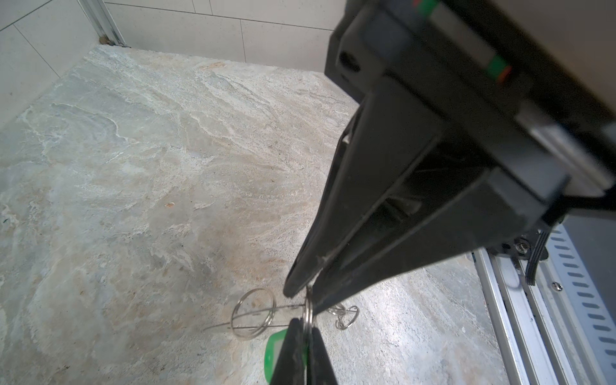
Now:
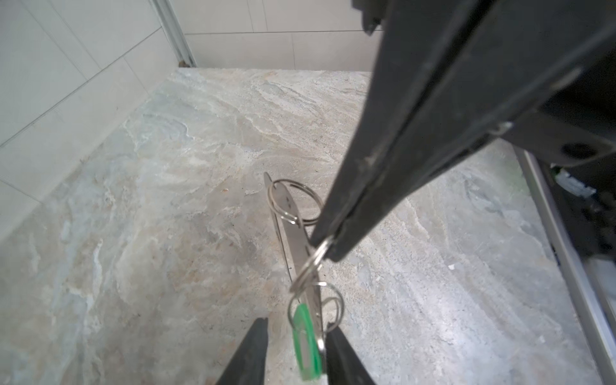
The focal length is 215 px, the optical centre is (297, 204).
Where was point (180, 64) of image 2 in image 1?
[101, 40]
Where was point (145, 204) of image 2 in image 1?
[65, 225]
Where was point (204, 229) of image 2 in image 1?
[147, 253]
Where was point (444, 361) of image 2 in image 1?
[392, 362]
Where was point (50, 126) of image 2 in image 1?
out of view
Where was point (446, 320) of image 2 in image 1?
[393, 324]
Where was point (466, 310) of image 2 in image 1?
[409, 312]
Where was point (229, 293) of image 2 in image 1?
[181, 325]
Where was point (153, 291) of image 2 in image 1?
[84, 334]
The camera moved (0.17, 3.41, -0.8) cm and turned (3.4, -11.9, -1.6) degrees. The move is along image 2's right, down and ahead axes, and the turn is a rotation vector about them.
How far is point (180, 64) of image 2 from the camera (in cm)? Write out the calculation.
Same point in image 1: (101, 40)
Lens distortion: small, but non-square pixels can throw off triangulation
Estimated depth ≈ 60.2 cm
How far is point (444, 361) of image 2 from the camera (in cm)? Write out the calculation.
Same point in image 1: (392, 362)
Lens distortion: small, but non-square pixels can throw off triangulation
Estimated depth ≈ 19.3 cm
